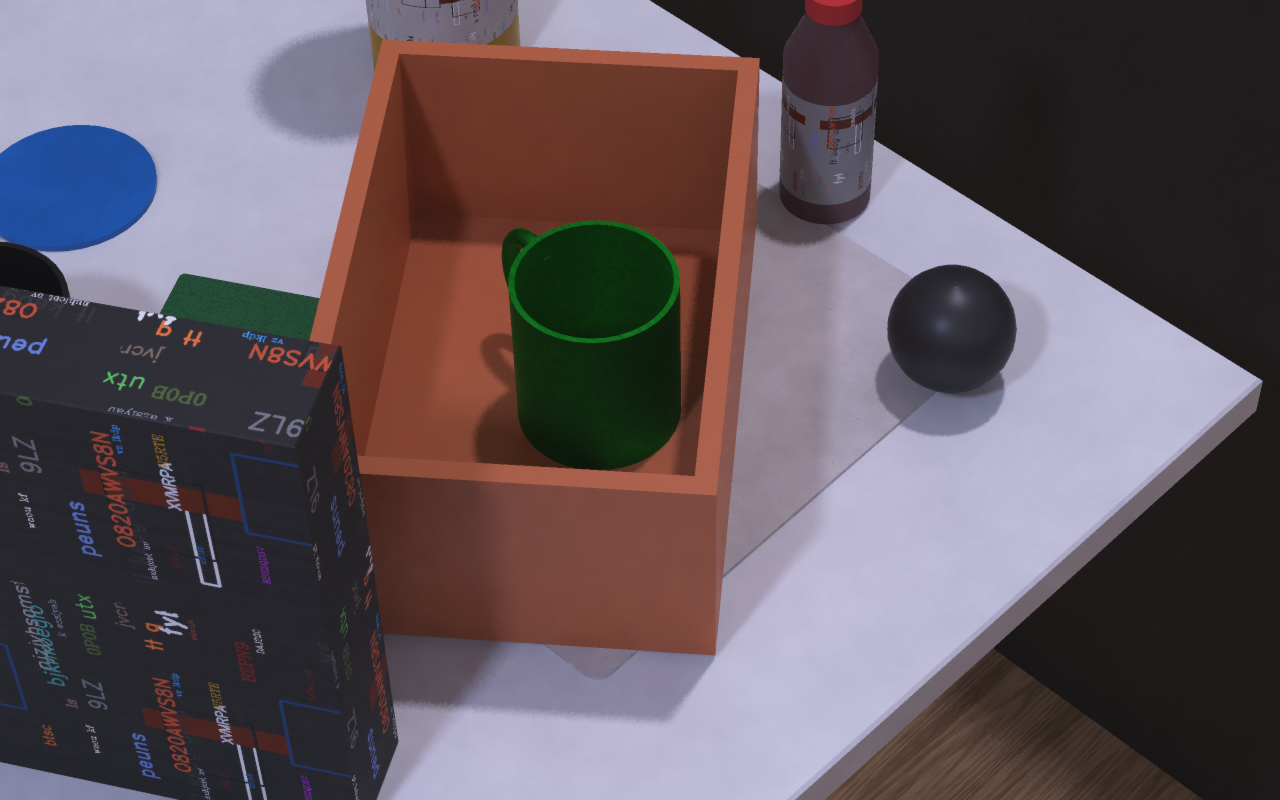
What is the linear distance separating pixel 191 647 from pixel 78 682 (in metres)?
0.075

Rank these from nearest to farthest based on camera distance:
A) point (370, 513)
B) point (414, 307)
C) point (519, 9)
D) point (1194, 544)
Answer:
point (370, 513) → point (414, 307) → point (519, 9) → point (1194, 544)

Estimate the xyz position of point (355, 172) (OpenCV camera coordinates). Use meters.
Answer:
(-0.143, -0.115, 1.366)

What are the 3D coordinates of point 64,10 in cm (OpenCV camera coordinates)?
(-34.9, -23.7, 164.6)

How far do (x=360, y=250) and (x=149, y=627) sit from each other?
0.870 feet

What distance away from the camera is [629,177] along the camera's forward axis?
147.7 cm

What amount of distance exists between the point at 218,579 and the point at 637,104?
0.429 metres

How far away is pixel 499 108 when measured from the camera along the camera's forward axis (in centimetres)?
144.9

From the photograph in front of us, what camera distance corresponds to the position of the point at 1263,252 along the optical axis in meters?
1.779

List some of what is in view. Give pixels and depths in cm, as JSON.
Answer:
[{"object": "ball", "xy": [951, 329], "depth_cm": 137.2}, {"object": "coaster", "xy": [73, 187], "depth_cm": 153.5}]

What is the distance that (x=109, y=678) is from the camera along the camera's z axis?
1.198m

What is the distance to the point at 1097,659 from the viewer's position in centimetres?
219.0

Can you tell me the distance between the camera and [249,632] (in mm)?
1143

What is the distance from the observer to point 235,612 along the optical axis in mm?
1135

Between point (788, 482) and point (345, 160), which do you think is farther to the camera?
point (345, 160)

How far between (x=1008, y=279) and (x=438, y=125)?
12.64 inches

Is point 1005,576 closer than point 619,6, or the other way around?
point 1005,576

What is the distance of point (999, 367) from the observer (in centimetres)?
139.1
